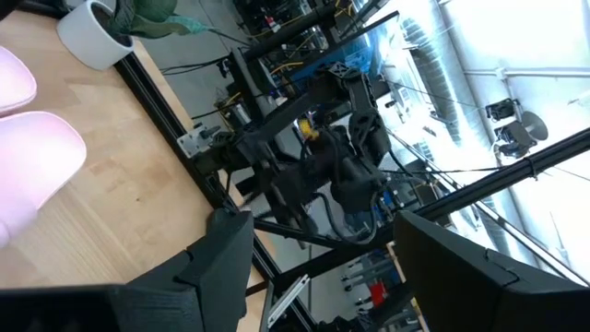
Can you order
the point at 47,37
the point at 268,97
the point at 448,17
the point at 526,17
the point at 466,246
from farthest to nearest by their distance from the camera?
the point at 448,17
the point at 526,17
the point at 268,97
the point at 47,37
the point at 466,246

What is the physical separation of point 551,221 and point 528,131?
2.166m

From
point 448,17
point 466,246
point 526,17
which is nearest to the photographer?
point 466,246

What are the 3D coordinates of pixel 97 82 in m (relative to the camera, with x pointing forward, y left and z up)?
(0.534, 0.361, 0.156)

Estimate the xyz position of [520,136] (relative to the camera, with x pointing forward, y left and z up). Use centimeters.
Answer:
(220.3, -166.0, 24.6)

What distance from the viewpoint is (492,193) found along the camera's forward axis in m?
0.673

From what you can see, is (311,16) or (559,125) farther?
(559,125)

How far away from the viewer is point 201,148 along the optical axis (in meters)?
0.733

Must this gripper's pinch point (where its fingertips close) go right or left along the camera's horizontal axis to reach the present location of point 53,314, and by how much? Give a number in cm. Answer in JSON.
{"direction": "left", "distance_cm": 3.9}

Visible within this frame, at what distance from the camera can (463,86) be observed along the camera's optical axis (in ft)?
12.594

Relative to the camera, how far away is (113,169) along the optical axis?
473 millimetres

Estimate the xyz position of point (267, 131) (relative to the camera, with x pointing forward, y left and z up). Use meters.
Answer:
(0.663, 0.065, 0.083)

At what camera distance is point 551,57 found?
2.617 m

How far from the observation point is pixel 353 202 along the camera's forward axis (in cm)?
43.7

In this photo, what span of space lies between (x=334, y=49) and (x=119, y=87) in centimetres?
68.4

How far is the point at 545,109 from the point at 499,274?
378.7cm

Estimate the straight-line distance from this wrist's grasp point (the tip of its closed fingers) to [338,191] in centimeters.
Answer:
33.6

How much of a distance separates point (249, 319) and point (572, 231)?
13.511ft

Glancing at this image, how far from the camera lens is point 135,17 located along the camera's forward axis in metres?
0.498

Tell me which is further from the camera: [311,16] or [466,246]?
[311,16]

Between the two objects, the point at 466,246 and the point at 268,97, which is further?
the point at 268,97

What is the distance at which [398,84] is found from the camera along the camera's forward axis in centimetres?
463.4

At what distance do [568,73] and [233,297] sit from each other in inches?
137.32

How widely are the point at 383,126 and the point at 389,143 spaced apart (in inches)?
1.23

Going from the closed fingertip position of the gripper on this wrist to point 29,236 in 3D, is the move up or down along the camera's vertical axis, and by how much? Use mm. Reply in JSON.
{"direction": "down", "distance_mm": 44}

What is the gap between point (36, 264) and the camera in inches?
10.69

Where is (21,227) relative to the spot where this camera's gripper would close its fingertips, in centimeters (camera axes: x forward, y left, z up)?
(12.5, 22.9, -2.7)
